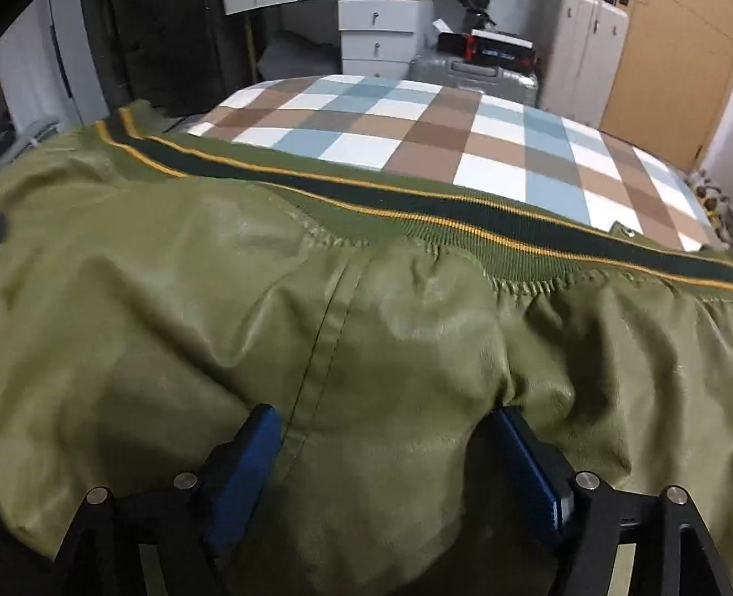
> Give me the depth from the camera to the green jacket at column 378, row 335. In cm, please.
11.2
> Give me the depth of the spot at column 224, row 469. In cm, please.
7.2
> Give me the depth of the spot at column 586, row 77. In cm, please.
86.4
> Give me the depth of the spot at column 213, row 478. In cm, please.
6.8
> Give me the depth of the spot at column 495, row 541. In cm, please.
7.6
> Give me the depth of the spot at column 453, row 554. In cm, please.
7.8
